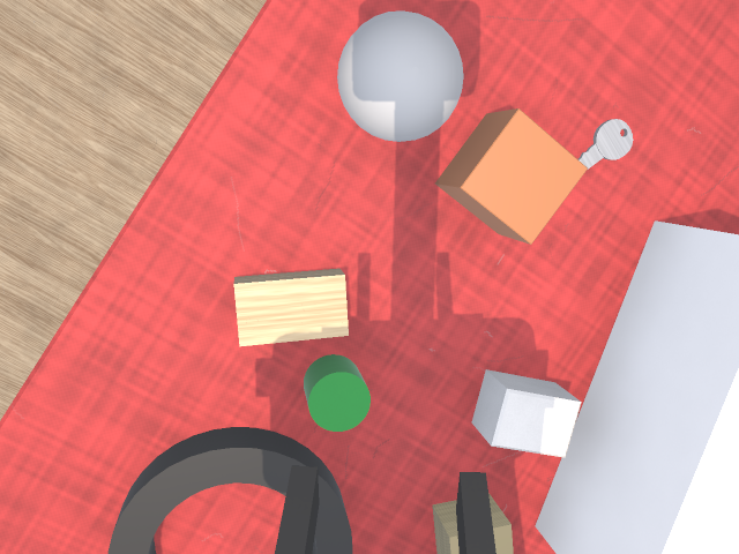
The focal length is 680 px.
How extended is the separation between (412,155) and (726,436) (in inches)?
7.09

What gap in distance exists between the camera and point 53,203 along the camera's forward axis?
1.06 m

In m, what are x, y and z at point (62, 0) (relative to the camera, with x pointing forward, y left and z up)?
(1.016, 0.448, 0.404)

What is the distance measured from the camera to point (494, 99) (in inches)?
12.75

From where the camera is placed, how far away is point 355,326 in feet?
1.09

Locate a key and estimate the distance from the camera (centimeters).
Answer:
(607, 143), 33.4 centimeters

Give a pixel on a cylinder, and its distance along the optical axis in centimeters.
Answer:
(336, 392), 30.7 centimeters

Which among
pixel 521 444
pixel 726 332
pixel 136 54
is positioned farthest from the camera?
pixel 136 54

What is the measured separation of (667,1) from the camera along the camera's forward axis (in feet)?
1.08

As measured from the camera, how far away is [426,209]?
32.7cm

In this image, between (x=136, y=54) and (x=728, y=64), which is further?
(x=136, y=54)

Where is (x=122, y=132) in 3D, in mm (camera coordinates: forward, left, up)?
(1061, 377, 222)

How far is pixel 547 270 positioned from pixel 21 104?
3.115 feet

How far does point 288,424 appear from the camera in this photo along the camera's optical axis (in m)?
0.33

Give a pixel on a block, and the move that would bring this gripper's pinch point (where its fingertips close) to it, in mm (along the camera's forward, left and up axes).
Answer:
(291,306), offset (179, 38, 25)

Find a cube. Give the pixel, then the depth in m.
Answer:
(512,174), 0.289 m

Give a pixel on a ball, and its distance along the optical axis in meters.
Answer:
[400,76], 0.263 meters

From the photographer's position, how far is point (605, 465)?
326 millimetres

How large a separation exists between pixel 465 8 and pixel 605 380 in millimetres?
195

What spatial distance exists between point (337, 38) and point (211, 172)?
8.2cm

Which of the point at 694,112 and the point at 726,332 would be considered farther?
the point at 694,112

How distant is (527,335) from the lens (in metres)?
0.35
